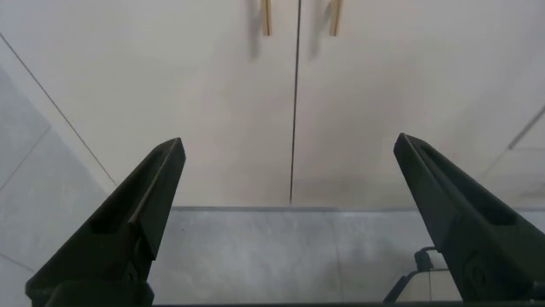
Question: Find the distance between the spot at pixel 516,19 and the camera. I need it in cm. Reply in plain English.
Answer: The scene depth at the spot at pixel 516,19 is 35.0cm.

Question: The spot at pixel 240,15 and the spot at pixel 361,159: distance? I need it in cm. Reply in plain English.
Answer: The Euclidean distance from the spot at pixel 240,15 to the spot at pixel 361,159 measures 35.9cm.

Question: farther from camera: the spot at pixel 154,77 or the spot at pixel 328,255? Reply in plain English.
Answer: Out of the spot at pixel 154,77 and the spot at pixel 328,255, the one further from the camera is the spot at pixel 328,255.

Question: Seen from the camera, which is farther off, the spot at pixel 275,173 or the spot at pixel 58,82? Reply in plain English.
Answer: Out of the spot at pixel 275,173 and the spot at pixel 58,82, the one further from the camera is the spot at pixel 275,173.

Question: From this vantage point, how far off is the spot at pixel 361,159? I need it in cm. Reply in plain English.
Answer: The scene depth at the spot at pixel 361,159 is 56.8cm.

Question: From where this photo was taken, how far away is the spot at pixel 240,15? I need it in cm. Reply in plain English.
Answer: The spot at pixel 240,15 appears at a camera distance of 35.0cm.

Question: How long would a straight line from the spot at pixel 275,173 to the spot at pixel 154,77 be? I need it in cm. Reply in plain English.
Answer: A straight line from the spot at pixel 275,173 to the spot at pixel 154,77 would be 30.6cm long.

